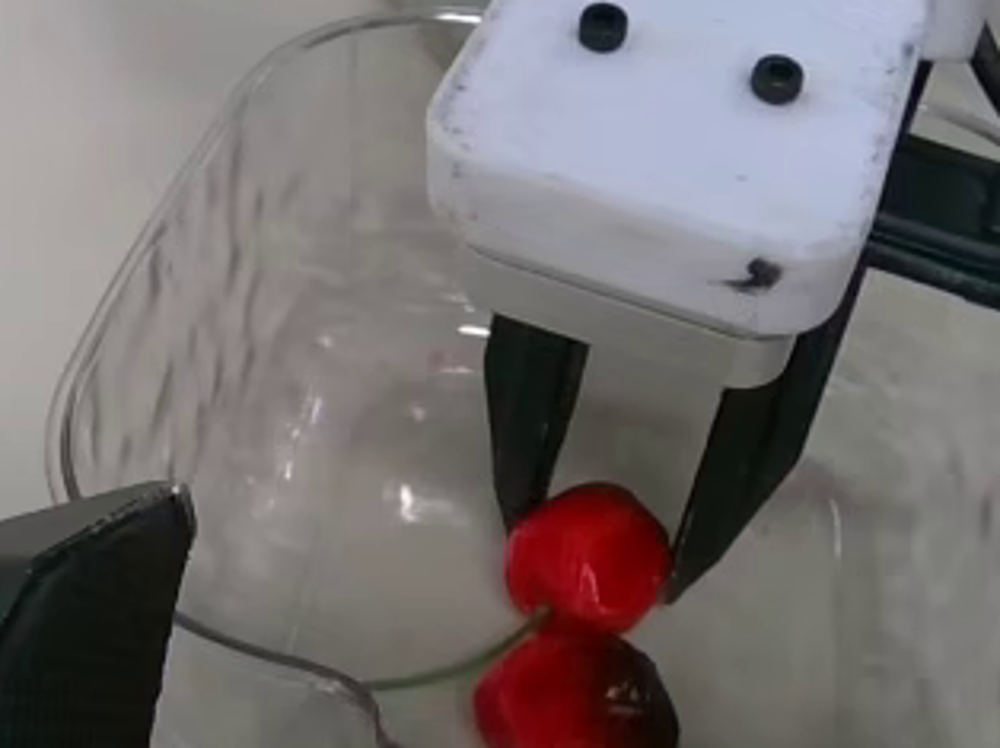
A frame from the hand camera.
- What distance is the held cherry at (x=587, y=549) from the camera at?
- 21.5 cm
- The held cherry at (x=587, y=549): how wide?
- 2.8 cm
